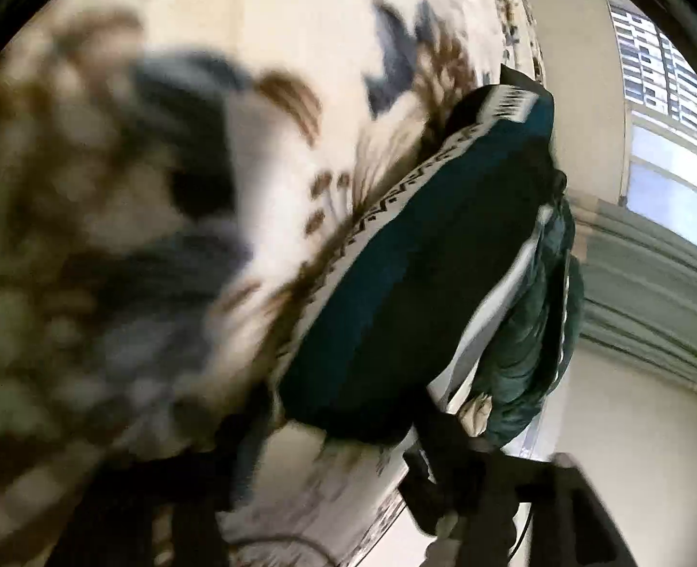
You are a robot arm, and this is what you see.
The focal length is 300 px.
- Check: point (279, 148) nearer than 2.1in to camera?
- no
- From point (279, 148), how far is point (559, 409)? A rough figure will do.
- around 59in
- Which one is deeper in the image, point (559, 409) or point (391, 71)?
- point (559, 409)
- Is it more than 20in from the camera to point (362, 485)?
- no
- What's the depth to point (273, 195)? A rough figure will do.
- around 3in
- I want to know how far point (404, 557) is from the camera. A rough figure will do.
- around 23in
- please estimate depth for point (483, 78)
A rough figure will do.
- around 8in
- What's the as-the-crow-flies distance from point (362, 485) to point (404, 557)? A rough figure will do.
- around 28in
